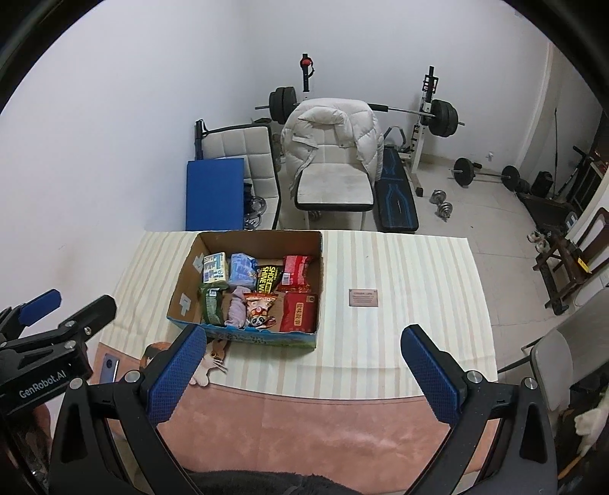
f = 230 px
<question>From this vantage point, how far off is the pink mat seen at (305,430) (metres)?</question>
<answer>~0.384 metres</answer>
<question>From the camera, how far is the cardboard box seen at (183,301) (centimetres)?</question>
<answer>~50.3 centimetres</answer>
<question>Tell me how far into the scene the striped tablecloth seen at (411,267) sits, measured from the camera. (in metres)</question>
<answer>~0.584 metres</answer>
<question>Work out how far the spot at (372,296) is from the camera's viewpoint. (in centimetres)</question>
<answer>~55.1 centimetres</answer>
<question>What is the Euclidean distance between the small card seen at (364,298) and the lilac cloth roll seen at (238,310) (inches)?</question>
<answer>~11.6 inches</answer>
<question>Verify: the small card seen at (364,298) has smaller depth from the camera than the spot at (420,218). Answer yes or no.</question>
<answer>yes</answer>
